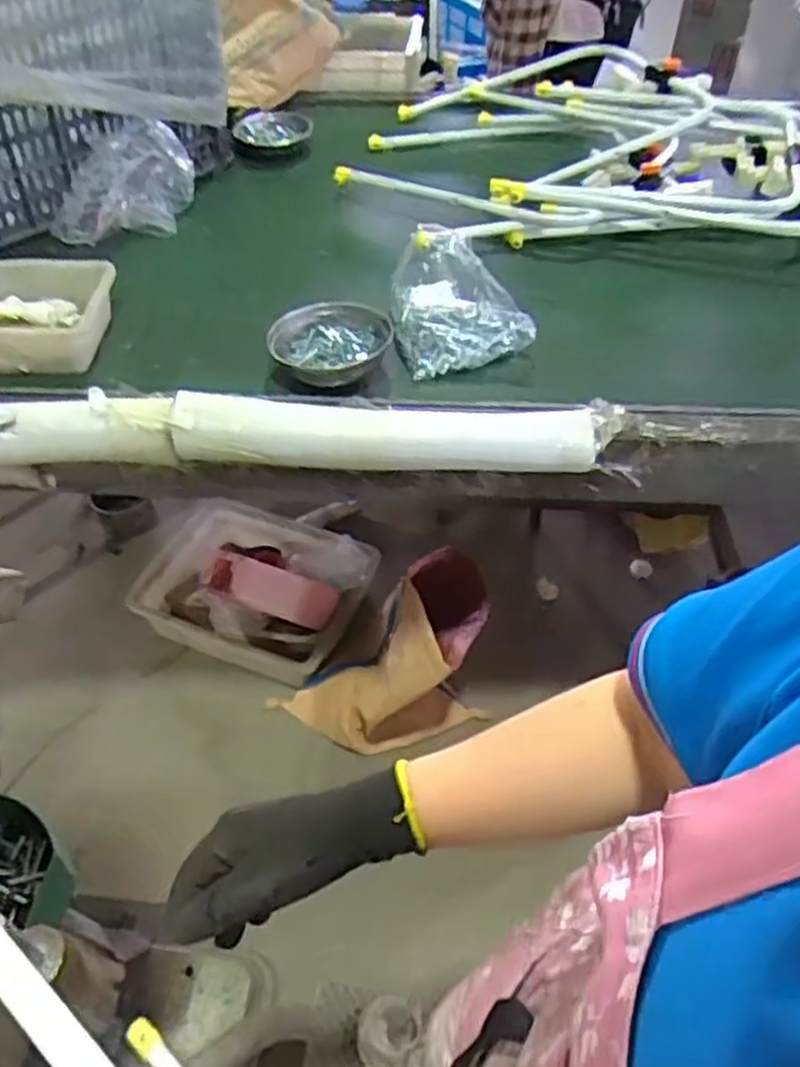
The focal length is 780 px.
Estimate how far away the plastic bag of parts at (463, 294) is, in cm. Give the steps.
Edge pixels: (434, 225), (434, 380)
True span ≈ 20.7 cm
Apparent span = 380 − 225 = 155 px
Depth = focal length × true span ÷ apparent span = 780 × 20.7 ÷ 155 = 104.2 cm
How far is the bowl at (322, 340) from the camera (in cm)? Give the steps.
Edge pixels: (265, 341), (392, 341)
True span ≈ 15.7 cm
Apparent span = 392 − 265 = 127 px
Depth = focal length × true span ÷ apparent span = 780 × 15.7 ÷ 127 = 96.4 cm
